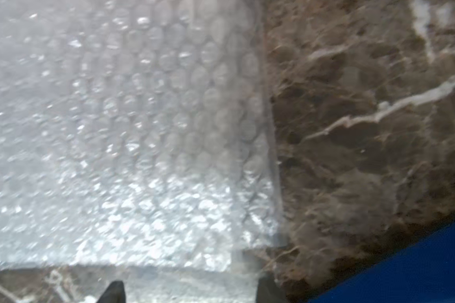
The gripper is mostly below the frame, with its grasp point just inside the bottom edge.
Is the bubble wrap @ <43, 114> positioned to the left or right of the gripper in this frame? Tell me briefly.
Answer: left
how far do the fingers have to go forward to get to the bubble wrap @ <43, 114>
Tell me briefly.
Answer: Roughly 7.2 cm.
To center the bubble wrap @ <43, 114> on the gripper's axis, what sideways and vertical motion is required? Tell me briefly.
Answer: It's 8.1 cm to the left and 3.7 cm up.
